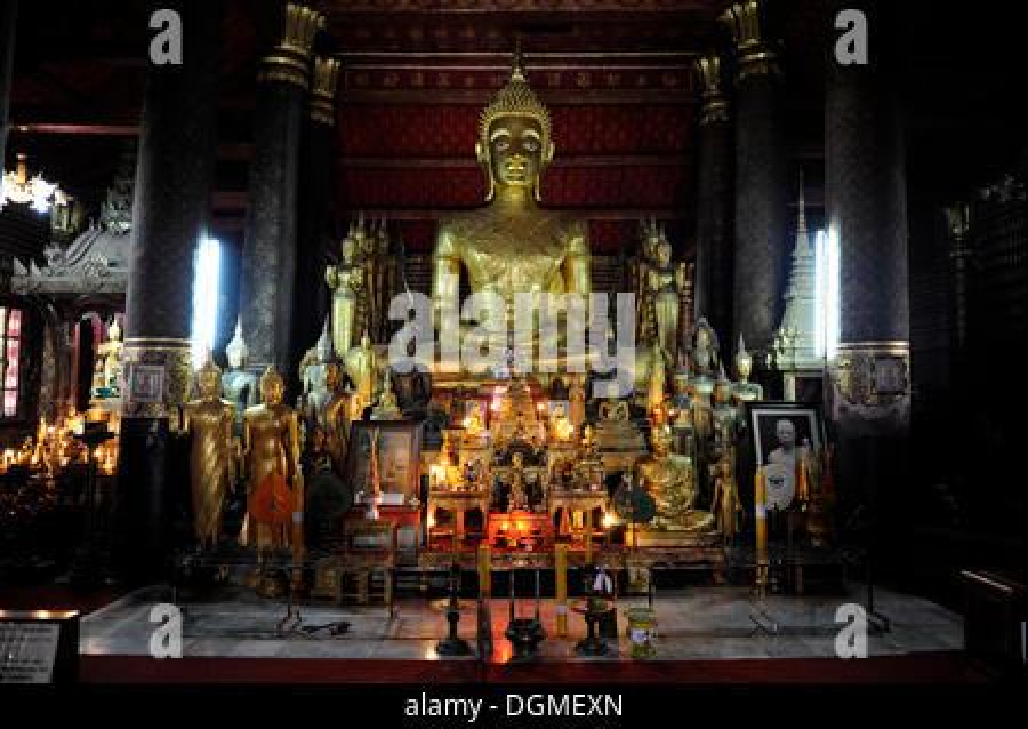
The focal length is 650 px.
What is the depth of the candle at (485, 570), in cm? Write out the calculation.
Edge pixels: (484, 540), (484, 598)
True span ≈ 34.8 cm
Span in pixels = 598 − 540 = 58 px
Distance from the camera = focal length × true span ÷ span in pixels = 650 × 34.8 ÷ 58 = 390.0 cm
